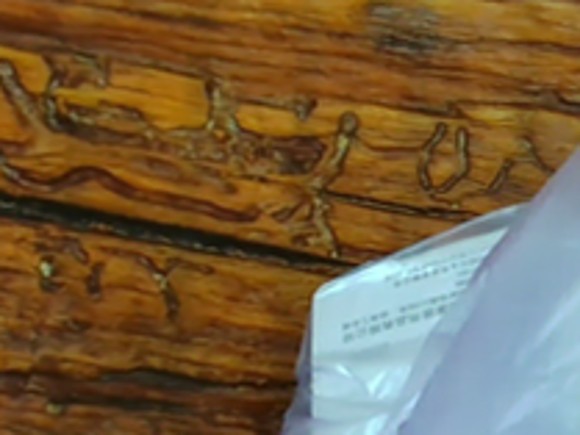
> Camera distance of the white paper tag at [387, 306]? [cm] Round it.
42 cm
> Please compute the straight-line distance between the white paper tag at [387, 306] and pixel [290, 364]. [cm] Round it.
5 cm
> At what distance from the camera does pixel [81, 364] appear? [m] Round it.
0.46 m
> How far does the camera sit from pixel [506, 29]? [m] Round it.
0.45 m
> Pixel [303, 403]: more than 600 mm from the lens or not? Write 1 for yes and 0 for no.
0
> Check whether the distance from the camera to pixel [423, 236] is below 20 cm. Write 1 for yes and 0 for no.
0
